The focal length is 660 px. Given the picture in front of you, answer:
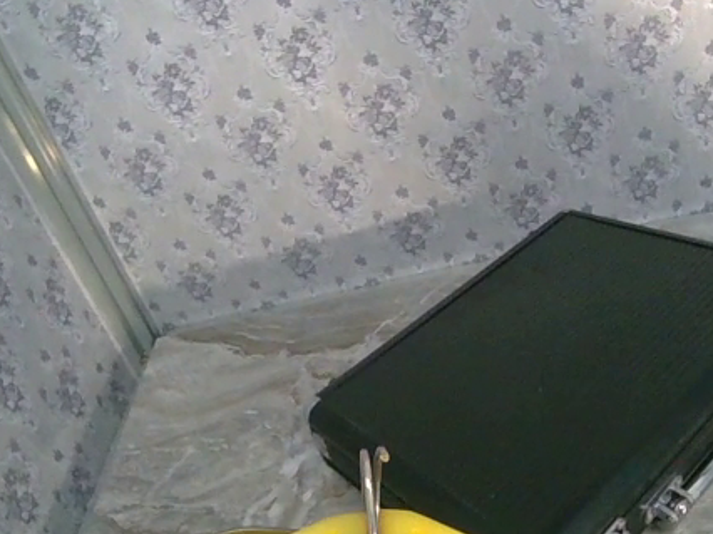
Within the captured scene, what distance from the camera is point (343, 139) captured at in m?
0.618

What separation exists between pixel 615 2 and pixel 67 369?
578 mm

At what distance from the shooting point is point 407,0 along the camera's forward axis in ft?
1.827

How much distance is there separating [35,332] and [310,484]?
28.3cm

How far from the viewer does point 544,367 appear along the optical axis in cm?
41.4

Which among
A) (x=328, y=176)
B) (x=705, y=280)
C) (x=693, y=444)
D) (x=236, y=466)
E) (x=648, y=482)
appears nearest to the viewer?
(x=648, y=482)

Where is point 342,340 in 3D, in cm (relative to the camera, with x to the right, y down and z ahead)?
(-1.3, 6.8, 60.6)

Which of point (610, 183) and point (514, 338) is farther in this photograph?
point (610, 183)

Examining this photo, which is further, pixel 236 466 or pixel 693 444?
pixel 236 466

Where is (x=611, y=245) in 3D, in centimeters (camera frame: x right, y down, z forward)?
(19.6, -1.6, 50.5)

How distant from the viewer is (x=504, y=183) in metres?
0.639

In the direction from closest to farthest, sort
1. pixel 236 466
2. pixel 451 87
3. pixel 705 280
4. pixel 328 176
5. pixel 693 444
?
pixel 693 444 → pixel 705 280 → pixel 236 466 → pixel 451 87 → pixel 328 176

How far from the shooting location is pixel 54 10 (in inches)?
22.07

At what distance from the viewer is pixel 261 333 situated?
0.648 metres

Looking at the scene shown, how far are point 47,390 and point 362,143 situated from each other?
357 mm

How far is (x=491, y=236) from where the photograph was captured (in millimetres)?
668

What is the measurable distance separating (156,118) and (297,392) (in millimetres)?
280

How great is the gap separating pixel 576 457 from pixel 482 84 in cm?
35.8

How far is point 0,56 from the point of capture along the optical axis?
0.570 meters

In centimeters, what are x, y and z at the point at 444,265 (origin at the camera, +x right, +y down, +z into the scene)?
(9.1, -0.1, 68.3)

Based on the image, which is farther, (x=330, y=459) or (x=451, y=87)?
(x=451, y=87)

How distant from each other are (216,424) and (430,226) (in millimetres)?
282

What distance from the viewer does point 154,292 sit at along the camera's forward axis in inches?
27.68
